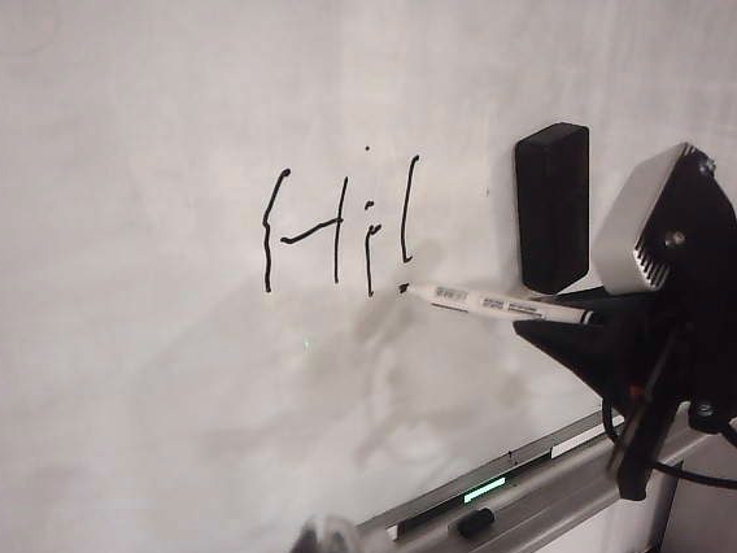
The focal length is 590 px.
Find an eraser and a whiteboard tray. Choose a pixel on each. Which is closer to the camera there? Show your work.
Eraser: pixel (553, 208), depth: about 42.7 cm
Whiteboard tray: pixel (520, 500), depth: about 56.4 cm
Depths: 42.7 < 56.4
Closer: eraser
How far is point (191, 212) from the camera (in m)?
0.302
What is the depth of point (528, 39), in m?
0.391
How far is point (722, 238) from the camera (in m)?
0.241
